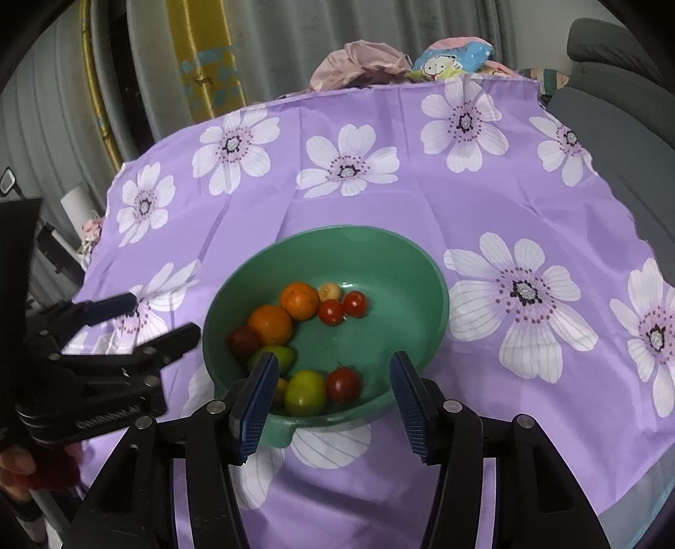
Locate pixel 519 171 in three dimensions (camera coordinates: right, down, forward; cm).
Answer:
(42.1, -27.2, 44.3)

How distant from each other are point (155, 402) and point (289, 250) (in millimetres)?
219

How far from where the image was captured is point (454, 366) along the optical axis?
22.3 centimetres

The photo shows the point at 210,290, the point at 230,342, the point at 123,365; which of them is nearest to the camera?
the point at 123,365

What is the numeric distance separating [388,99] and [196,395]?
26.21 inches

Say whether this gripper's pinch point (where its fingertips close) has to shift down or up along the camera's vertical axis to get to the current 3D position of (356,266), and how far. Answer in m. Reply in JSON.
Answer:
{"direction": "up", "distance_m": 0.062}

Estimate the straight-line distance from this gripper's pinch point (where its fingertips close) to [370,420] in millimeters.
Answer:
103

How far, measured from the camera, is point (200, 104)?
0.764m

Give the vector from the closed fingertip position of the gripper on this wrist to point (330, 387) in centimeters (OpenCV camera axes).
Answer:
(-0.6, 4.4, 7.7)

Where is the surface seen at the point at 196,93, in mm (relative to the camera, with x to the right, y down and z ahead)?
(-570, -802, 721)

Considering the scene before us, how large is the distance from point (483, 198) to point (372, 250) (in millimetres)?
352

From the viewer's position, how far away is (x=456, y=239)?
14.16 inches

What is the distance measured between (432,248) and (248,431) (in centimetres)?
33.5

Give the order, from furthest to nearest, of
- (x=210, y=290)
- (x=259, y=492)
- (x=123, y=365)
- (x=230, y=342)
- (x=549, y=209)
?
1. (x=549, y=209)
2. (x=210, y=290)
3. (x=230, y=342)
4. (x=259, y=492)
5. (x=123, y=365)

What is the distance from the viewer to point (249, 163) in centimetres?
56.4

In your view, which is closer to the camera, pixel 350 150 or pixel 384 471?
pixel 384 471

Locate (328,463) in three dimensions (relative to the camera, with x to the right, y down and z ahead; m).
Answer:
(-0.006, 0.139, 0.175)

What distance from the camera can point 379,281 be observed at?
282 millimetres

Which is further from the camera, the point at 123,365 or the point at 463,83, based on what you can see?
the point at 463,83

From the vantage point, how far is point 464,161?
51.4 cm

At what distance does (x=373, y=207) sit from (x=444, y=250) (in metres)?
0.159

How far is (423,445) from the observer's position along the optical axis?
0.066m

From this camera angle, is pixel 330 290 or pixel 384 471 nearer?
pixel 384 471

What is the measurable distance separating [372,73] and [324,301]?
1.834ft

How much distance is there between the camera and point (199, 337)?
0.509ft

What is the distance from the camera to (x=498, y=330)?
0.795 ft

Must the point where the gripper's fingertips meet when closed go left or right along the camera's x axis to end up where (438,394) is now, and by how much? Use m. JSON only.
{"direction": "right", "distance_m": 0.035}
